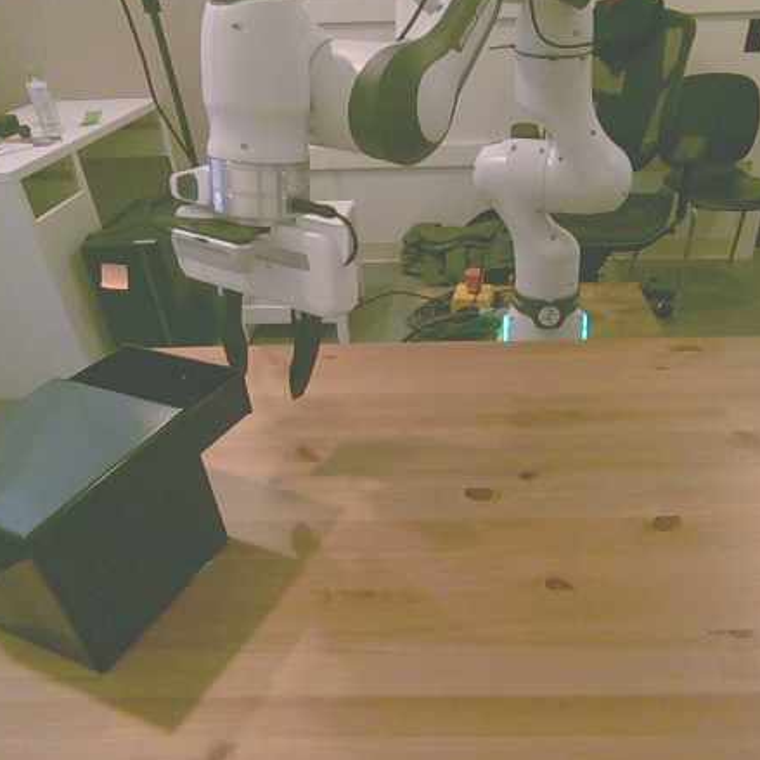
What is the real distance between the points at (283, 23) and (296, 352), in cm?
27.3
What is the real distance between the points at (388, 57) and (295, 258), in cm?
18.2
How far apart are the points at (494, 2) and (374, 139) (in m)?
0.213
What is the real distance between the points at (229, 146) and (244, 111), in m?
0.031
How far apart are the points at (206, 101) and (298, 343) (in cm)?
21.5
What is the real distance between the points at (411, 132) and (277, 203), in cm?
12.8
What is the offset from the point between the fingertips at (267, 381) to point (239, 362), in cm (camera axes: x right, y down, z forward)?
-3.3, -2.0, 1.5
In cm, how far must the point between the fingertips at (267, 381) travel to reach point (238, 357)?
4.3
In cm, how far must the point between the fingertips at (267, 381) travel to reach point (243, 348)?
4.7
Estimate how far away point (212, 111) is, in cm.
54.9
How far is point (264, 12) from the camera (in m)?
0.514
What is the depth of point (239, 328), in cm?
68.6
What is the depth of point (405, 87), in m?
0.548
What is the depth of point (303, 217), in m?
0.585
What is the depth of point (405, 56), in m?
0.549
